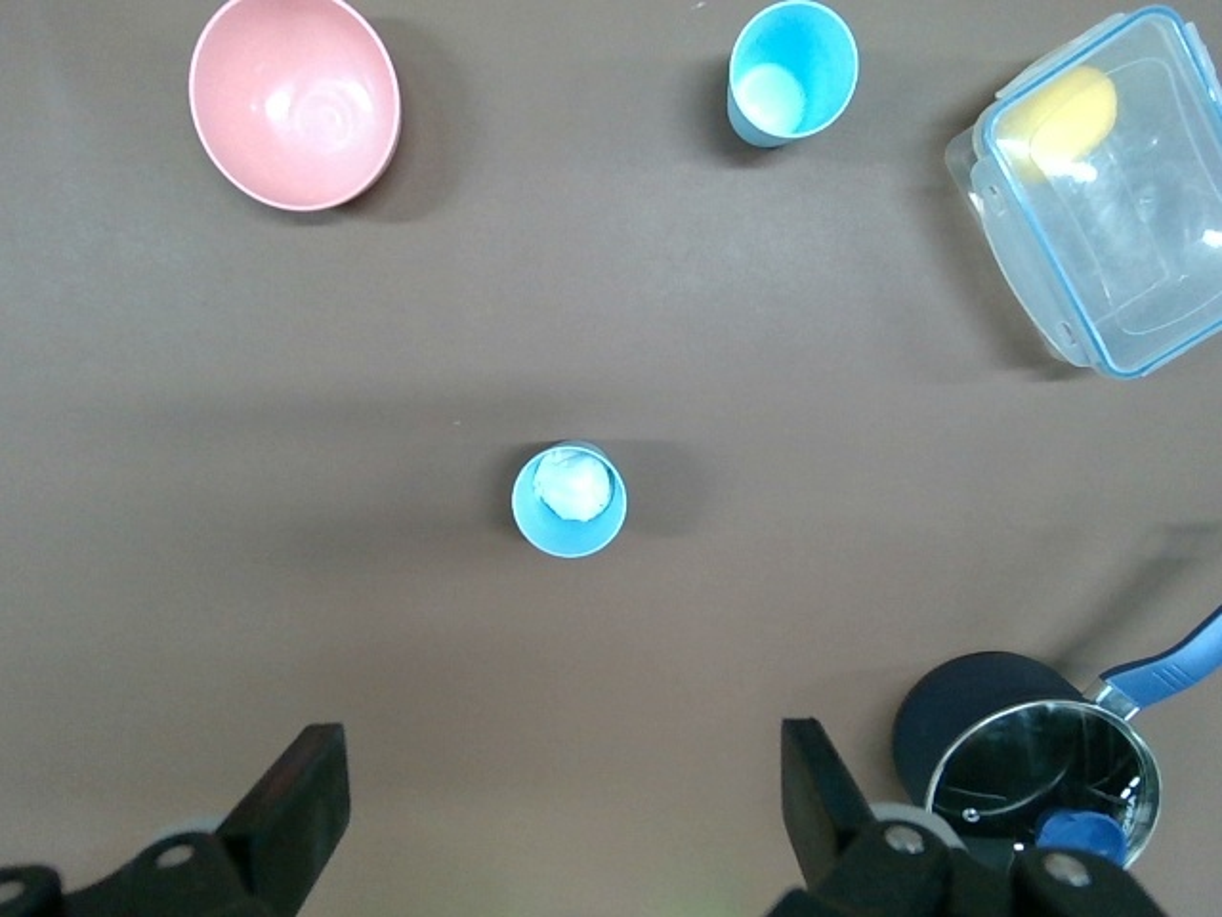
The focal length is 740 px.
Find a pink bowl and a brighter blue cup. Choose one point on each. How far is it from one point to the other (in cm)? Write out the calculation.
Pink bowl: pixel (294, 86), depth ≈ 50.3 cm
Brighter blue cup: pixel (795, 52), depth ≈ 48.6 cm
Difference across the image ≈ 34.0 cm
Depth difference = 50.3 - 48.6 = 1.7 cm
Straight-line distance = √(difference across the image² + depth difference²) = √(34.0² + 1.7²) = 34.0 cm
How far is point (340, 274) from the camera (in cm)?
54.2
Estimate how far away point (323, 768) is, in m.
0.138
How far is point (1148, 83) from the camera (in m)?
0.457
